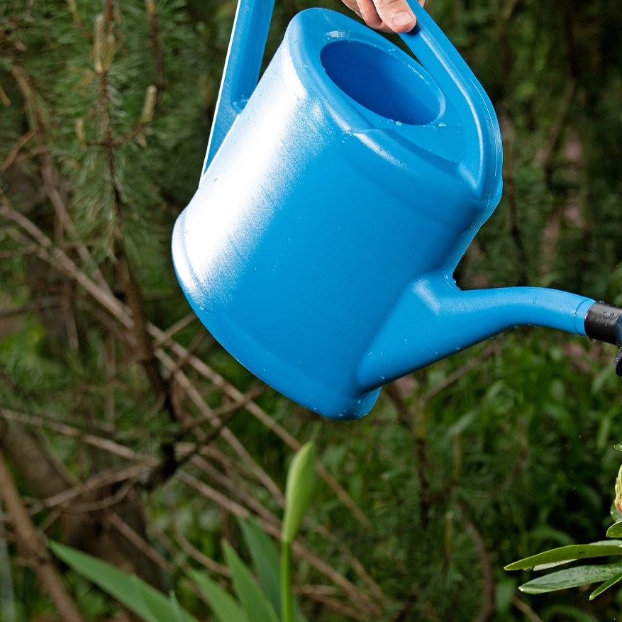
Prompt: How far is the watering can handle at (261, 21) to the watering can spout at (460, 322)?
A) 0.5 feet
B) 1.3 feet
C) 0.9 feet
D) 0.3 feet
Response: B

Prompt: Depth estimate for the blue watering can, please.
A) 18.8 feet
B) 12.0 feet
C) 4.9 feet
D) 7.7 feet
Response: C

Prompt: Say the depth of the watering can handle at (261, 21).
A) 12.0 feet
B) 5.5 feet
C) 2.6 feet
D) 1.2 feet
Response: B

